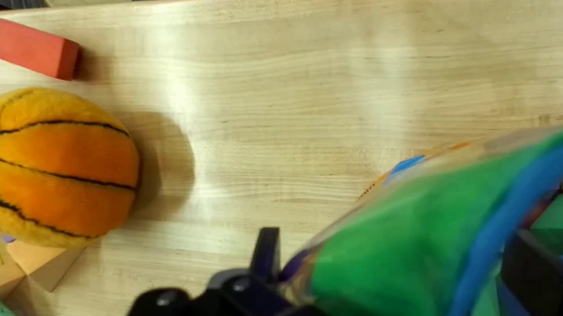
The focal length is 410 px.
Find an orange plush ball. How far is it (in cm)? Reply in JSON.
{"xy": [52, 160], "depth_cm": 30.2}
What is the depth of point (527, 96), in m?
0.290
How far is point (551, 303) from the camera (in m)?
0.129
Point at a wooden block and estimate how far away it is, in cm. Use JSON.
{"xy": [25, 46], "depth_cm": 35.8}
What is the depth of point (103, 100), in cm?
38.0
